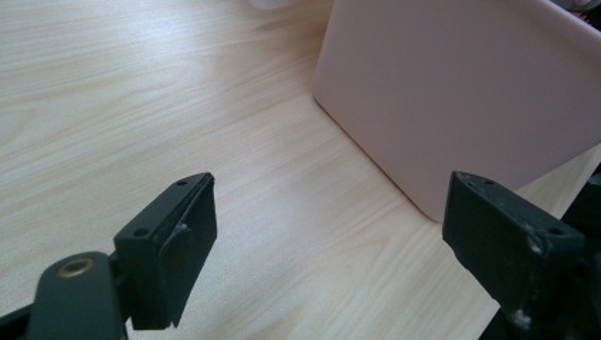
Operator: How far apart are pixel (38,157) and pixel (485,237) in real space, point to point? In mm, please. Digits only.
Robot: 212
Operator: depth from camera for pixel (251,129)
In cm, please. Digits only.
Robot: 20.9
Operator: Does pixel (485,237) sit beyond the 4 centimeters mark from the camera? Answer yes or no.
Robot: yes
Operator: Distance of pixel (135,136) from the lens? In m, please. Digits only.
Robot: 0.187
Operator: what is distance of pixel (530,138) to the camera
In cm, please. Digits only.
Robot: 13.3
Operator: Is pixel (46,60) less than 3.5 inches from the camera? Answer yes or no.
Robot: no
